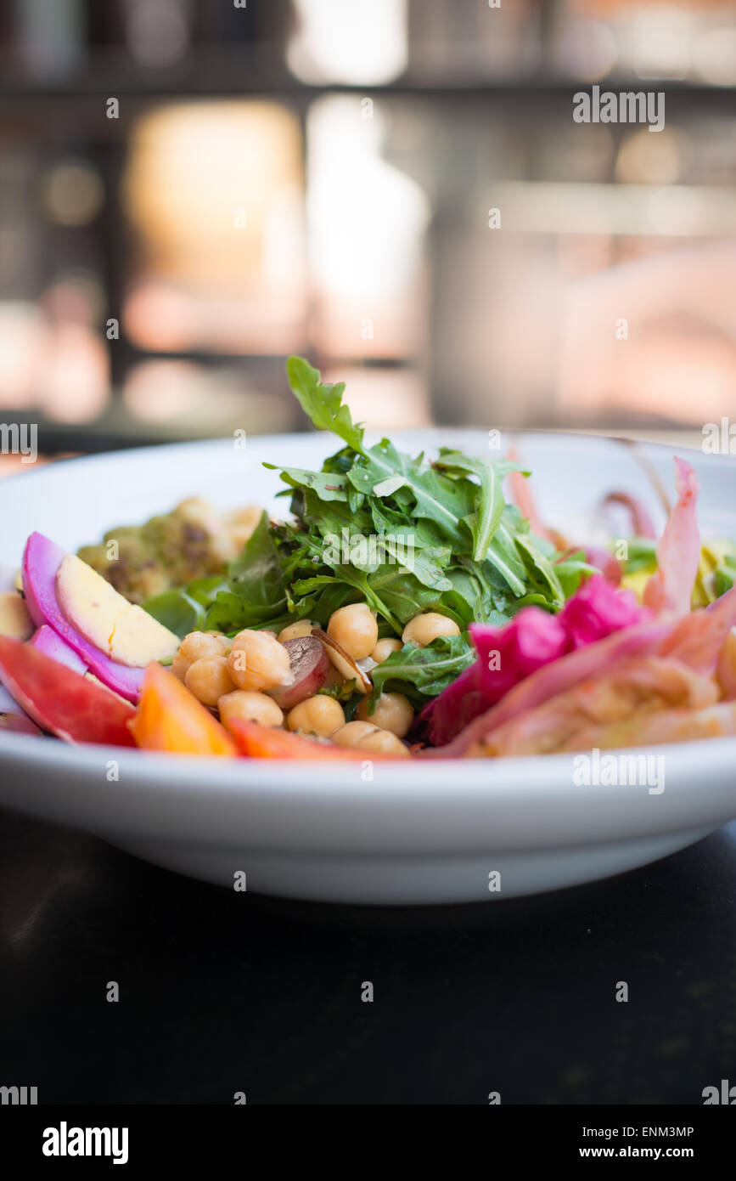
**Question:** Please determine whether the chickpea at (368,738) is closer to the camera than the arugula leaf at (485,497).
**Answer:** Yes.

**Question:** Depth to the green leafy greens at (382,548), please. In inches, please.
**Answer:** 14.8 in.

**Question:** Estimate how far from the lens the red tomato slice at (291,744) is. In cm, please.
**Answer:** 30.5 cm.

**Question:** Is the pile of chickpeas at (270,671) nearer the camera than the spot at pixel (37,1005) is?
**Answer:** No.

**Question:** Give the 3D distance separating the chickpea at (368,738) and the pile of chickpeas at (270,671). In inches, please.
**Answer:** 1.1 in.

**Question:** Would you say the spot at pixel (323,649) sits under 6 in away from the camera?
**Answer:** No.

